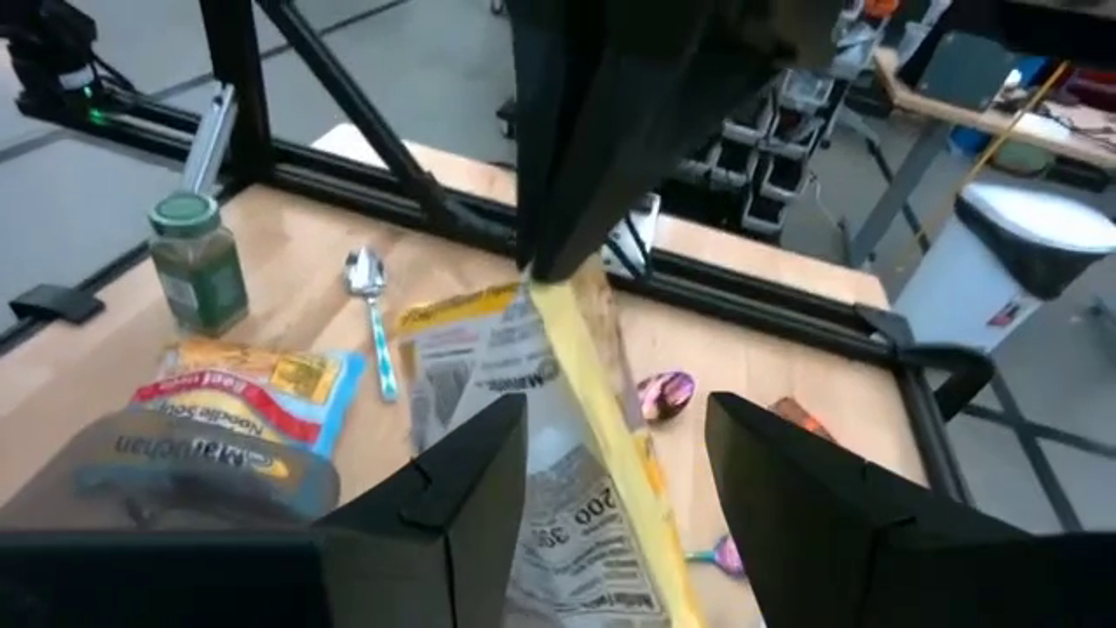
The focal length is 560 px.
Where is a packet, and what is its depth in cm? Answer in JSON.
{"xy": [269, 393], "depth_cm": 38.3}
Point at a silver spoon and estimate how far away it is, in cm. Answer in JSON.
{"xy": [367, 281], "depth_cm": 52.1}
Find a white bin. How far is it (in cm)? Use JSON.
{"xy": [1020, 241], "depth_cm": 162.6}
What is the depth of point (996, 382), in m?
2.099
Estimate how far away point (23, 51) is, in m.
0.595
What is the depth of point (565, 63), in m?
0.122
